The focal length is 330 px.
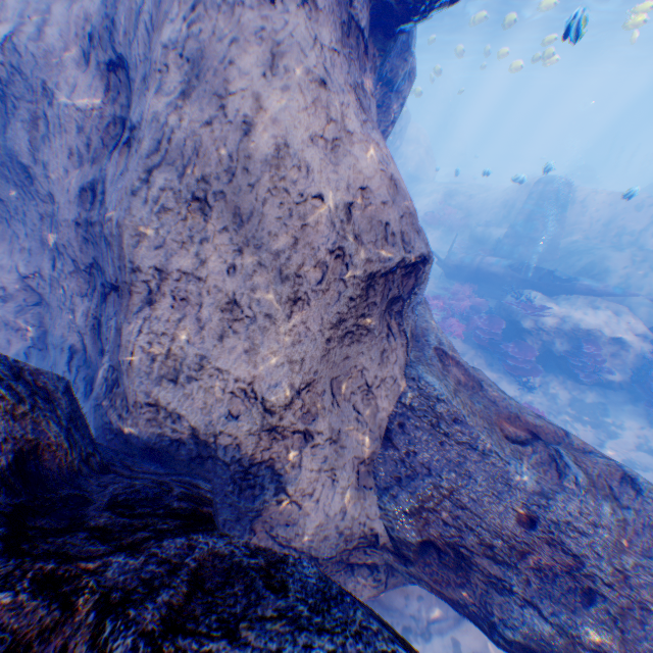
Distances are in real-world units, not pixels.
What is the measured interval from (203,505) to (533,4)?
3252 cm

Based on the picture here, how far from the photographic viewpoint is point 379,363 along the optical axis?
418cm

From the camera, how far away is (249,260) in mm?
3455

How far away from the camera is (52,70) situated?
181 inches

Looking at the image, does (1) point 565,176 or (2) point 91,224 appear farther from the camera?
(1) point 565,176

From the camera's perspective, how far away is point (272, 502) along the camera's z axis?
12.7 feet

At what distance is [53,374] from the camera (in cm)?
288

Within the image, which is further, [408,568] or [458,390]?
[458,390]

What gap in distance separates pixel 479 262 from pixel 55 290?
15.6 metres

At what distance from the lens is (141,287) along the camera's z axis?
3.46 metres

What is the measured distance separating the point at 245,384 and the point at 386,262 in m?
2.11

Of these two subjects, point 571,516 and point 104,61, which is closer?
point 571,516

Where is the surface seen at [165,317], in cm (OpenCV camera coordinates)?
(-170, -9, 345)

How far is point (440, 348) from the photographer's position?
5.34m

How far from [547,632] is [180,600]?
13.8 ft

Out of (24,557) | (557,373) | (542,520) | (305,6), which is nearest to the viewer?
(24,557)

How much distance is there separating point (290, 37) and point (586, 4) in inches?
1207

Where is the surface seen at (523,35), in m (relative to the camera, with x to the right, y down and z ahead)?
(17.60, -25.97, 29.11)

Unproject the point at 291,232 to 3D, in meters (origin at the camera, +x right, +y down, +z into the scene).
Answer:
(-0.38, -1.01, 3.49)

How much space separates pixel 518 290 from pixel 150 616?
651 inches

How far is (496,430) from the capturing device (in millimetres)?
4254

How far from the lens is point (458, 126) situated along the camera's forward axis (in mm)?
50750

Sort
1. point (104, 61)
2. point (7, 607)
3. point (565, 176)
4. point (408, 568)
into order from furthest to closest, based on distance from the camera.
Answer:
point (565, 176), point (104, 61), point (408, 568), point (7, 607)
